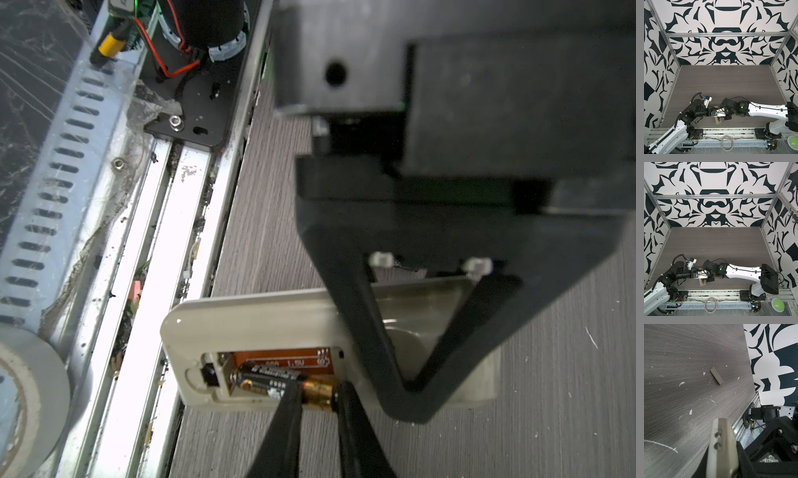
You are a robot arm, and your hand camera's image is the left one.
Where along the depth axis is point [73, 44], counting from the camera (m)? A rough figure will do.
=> Around 0.21 meters.
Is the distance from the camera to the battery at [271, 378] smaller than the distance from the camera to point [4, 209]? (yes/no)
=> Yes.
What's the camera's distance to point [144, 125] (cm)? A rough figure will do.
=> That's 21 centimeters.
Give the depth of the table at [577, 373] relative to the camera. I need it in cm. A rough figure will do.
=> 26 centimeters.
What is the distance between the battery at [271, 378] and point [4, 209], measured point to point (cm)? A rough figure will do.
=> Roughly 22 centimeters.
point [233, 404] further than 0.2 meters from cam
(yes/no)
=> No.
